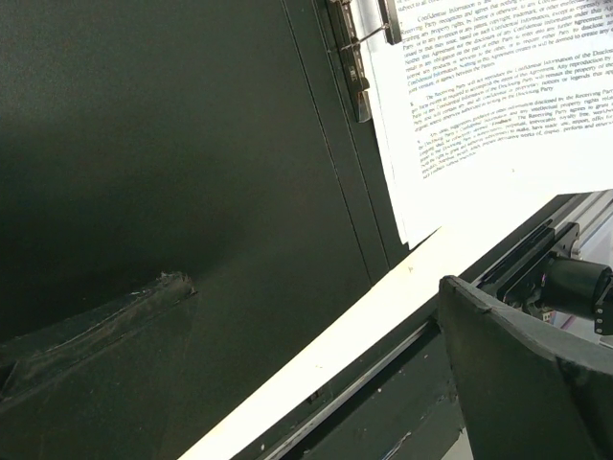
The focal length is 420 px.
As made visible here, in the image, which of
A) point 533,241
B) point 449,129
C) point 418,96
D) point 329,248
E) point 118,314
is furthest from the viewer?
point 533,241

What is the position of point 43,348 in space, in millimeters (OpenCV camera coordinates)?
(-51, 23, 82)

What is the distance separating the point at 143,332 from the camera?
0.366 ft

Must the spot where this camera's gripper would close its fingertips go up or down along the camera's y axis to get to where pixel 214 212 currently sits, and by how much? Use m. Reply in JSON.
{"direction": "up", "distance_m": 0.027}

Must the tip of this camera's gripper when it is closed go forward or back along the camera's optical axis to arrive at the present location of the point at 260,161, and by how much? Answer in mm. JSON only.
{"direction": "forward", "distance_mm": 59}

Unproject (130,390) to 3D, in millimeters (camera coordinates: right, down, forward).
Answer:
(-44, 40, 105)

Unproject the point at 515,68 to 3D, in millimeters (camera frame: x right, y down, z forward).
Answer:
(144, -111, 278)

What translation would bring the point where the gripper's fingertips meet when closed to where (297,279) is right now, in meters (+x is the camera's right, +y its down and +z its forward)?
(-0.008, 0.009, 0.087)

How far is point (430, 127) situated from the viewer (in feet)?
0.94

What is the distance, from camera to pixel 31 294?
0.16 meters

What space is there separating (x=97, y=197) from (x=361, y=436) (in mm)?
249

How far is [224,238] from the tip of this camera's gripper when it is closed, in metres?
0.07

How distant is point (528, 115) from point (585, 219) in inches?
13.36

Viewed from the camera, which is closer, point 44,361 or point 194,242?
point 44,361

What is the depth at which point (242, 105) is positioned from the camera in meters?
0.20

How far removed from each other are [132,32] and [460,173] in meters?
0.24

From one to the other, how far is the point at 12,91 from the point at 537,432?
0.18 m

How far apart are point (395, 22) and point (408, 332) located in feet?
0.72

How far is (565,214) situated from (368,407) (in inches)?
14.37

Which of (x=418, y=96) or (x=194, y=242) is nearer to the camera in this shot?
(x=194, y=242)

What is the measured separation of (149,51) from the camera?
0.17 metres

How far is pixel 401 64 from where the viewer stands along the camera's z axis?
258 mm

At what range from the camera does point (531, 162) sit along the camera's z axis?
12.01 inches

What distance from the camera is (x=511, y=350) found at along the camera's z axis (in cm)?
8.7

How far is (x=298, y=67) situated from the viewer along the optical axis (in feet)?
0.70

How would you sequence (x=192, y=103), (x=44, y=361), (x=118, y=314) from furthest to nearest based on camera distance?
(x=192, y=103) → (x=118, y=314) → (x=44, y=361)

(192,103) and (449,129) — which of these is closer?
(192,103)
